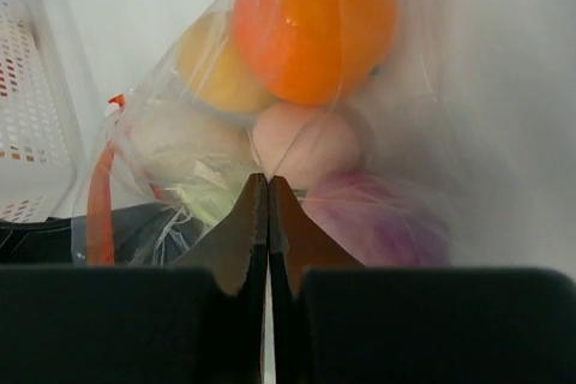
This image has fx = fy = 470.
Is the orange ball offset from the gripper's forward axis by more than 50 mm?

no

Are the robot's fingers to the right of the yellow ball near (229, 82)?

yes

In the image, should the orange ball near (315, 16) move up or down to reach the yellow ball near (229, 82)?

down

